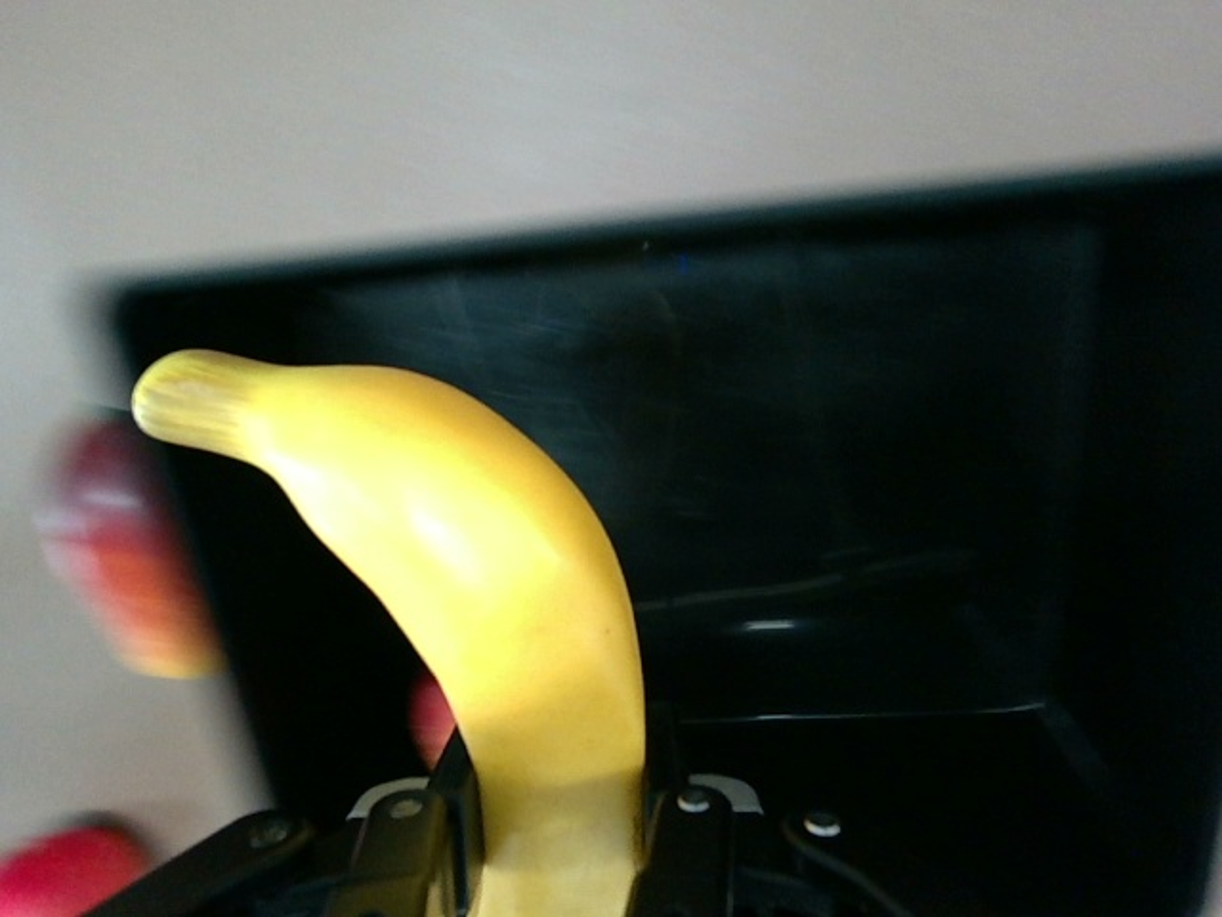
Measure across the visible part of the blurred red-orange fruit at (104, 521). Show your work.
Real span ≈ 10.9 cm
Edge pixels: (70, 434), (165, 676)
Span in the image = √((165 − 70)² + (676 − 434)²) = 260 px
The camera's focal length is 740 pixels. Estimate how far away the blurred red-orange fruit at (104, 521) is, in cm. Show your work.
Depth = focal length × real span / span in the image = 740 × 10.9 / 260 = 31.0 cm
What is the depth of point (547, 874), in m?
0.129
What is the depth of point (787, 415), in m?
0.296
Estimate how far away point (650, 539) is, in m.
0.321
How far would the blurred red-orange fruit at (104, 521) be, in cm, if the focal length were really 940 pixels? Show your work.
Depth = focal length × real span / span in the image = 940 × 10.9 / 260 = 39.4 cm
